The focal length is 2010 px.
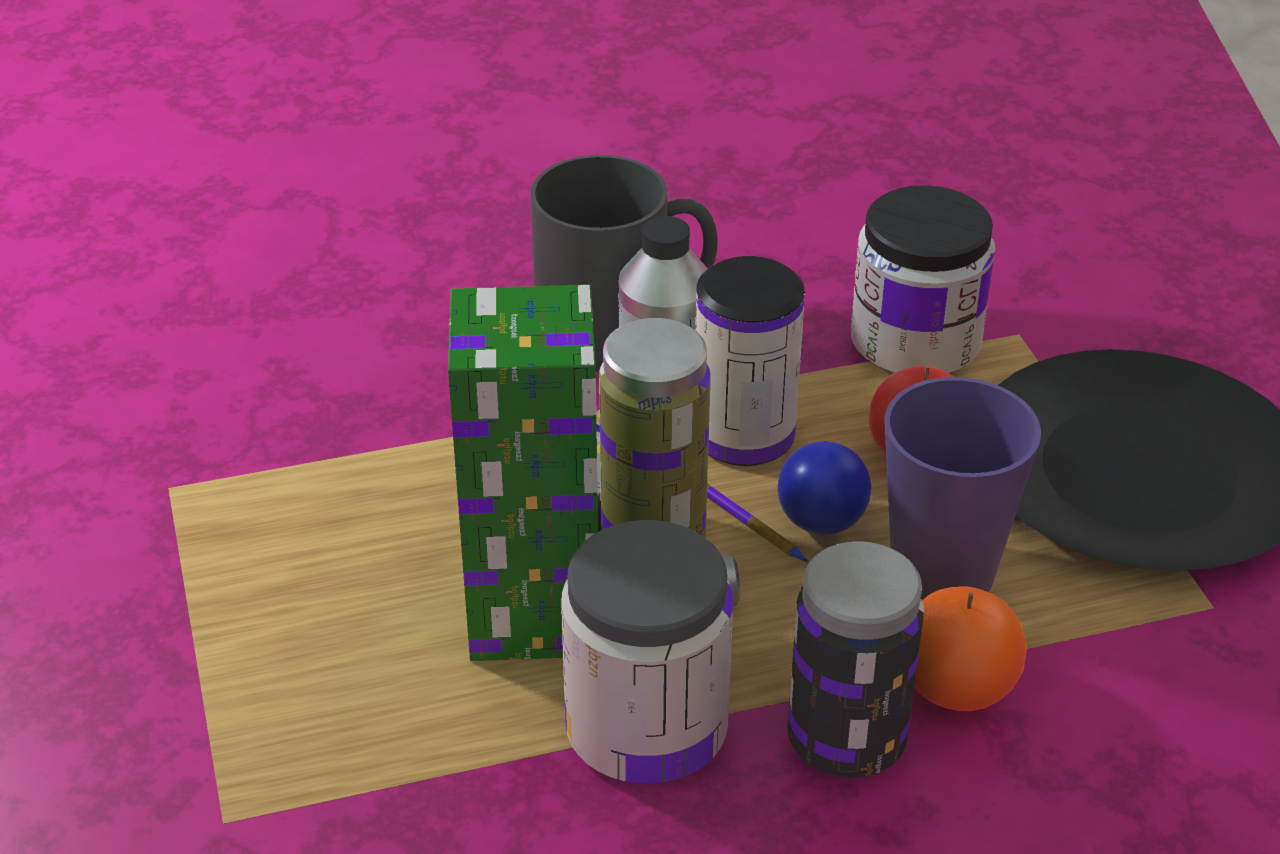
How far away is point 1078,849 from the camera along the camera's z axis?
3.437 ft

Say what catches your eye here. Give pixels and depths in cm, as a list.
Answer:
- box (522, 458): 105.2 cm
- jar (654, 424): 112.4 cm

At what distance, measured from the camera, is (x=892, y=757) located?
3.537 feet

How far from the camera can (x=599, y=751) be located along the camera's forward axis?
106.8cm

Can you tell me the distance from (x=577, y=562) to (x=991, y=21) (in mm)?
870

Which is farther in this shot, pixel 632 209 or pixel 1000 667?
pixel 632 209

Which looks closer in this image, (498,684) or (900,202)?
(498,684)

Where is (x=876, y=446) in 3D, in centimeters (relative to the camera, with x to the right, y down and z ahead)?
(15.2, 1.3, 129.4)

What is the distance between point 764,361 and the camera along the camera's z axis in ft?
4.007

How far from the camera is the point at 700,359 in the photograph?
3.678ft

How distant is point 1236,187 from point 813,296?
0.359 metres

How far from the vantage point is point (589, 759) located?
1.079 metres

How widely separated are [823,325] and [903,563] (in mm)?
385

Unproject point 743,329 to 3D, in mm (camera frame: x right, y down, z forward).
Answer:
(62, -58, 1205)

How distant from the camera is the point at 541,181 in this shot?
1329mm

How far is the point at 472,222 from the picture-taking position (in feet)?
4.888

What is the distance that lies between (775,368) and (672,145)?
0.394 meters

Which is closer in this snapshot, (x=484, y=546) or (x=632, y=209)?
(x=484, y=546)
